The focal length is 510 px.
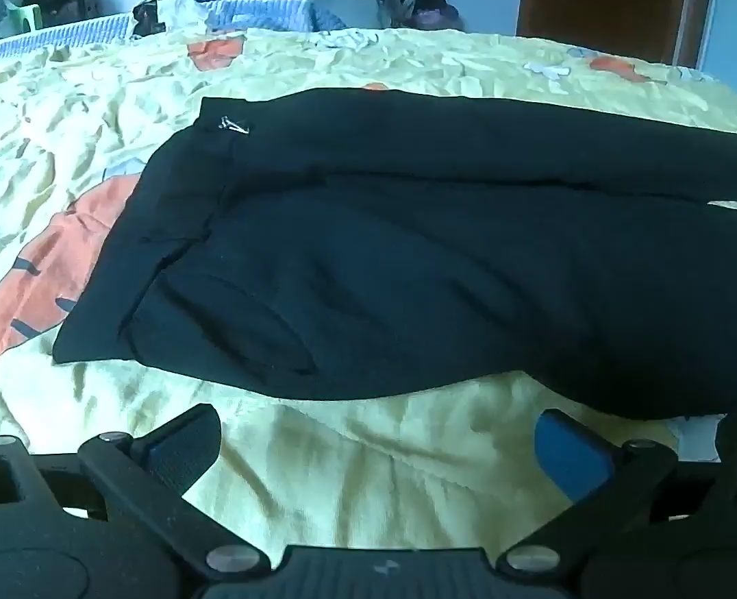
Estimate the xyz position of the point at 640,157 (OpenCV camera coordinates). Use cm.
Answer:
(19.1, -9.9, 31.3)

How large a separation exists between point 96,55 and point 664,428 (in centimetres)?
84.3

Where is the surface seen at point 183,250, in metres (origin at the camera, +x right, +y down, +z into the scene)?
(-0.099, -0.026, 0.260)

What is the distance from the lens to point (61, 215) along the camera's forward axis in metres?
0.30

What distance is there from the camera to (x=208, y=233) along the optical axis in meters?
0.27

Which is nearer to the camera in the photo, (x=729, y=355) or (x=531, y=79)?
(x=729, y=355)

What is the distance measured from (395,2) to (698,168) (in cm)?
189.4

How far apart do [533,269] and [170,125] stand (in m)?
0.34

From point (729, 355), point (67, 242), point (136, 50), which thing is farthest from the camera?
point (136, 50)

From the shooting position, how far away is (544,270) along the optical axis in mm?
249

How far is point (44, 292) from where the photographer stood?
24.1 cm

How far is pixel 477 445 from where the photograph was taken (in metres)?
0.18

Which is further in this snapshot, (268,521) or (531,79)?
(531,79)

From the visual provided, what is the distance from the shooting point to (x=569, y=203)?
290 millimetres

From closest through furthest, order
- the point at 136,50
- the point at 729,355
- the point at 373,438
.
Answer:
the point at 373,438 → the point at 729,355 → the point at 136,50

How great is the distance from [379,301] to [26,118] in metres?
0.50

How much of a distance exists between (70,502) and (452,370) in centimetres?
14.8

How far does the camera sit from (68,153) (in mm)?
372

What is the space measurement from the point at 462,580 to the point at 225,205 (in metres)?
0.28

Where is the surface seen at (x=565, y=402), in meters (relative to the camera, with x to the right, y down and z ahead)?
(0.078, 0.041, 0.190)

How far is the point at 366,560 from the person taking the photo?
61 millimetres

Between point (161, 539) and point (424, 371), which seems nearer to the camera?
point (161, 539)

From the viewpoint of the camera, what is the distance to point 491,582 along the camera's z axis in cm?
5.6
